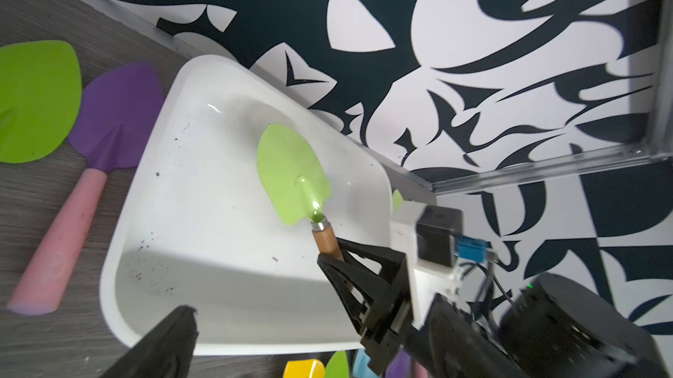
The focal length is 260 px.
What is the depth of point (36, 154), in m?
0.207
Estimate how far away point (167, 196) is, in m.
0.262
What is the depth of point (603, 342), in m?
0.147
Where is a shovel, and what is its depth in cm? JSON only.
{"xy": [292, 179], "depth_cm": 24.7}
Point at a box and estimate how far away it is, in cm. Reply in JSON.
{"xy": [136, 191], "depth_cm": 19.1}
